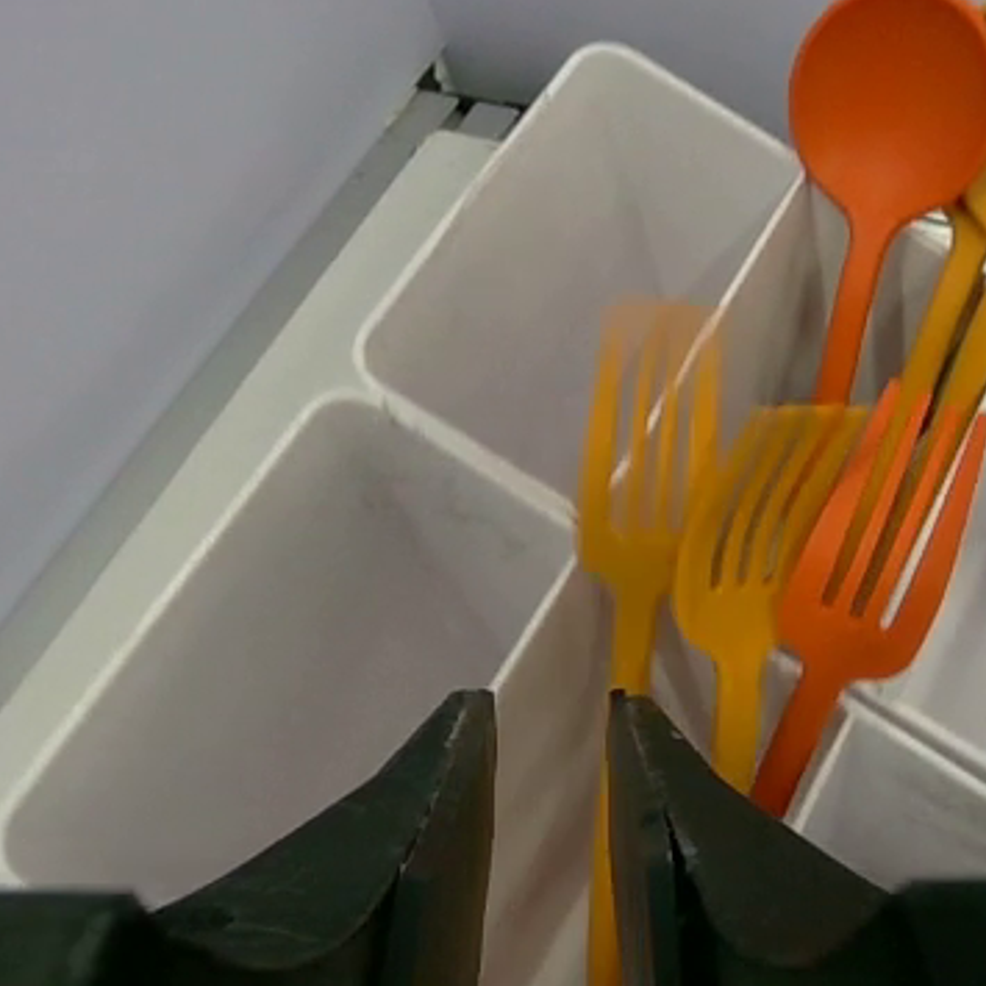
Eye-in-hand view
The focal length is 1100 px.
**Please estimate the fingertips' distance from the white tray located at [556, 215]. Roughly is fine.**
13 centimetres

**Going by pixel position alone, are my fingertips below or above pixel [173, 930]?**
above

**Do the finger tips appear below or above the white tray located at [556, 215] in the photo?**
below

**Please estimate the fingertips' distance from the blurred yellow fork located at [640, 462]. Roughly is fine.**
6 centimetres

